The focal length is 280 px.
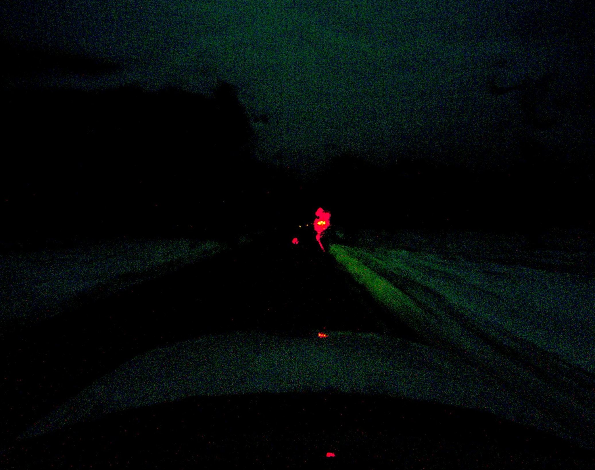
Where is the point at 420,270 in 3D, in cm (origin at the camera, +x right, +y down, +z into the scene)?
(458, 131, 1062)

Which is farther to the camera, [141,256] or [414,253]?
[141,256]

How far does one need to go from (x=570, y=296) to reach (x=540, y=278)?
7.00 ft

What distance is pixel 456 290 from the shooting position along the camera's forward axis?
785 centimetres

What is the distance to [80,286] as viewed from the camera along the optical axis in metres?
10.2

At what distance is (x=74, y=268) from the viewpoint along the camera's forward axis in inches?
567

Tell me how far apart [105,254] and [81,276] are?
9.63 metres

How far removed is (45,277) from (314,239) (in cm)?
1886

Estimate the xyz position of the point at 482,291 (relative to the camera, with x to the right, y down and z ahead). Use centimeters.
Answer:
(508, 153, 792)

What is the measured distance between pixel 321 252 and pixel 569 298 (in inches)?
356

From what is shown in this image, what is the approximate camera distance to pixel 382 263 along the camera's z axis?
11.9 meters

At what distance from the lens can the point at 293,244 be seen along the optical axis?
64.1ft

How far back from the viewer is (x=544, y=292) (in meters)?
8.19

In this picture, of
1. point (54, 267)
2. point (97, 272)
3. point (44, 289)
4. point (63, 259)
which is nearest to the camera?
point (44, 289)

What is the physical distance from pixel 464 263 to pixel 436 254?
215 centimetres

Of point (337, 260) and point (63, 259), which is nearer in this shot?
point (337, 260)

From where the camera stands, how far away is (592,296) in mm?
7675

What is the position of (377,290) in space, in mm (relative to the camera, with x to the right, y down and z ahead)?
(1839, 1243, 6540)

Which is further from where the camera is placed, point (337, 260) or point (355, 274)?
point (337, 260)

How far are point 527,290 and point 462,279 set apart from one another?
5.51 feet

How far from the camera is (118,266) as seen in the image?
567 inches

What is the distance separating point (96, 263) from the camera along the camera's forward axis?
52.1 ft

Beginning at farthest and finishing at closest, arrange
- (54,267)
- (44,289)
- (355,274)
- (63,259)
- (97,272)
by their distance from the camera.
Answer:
(63,259) → (54,267) → (97,272) → (44,289) → (355,274)
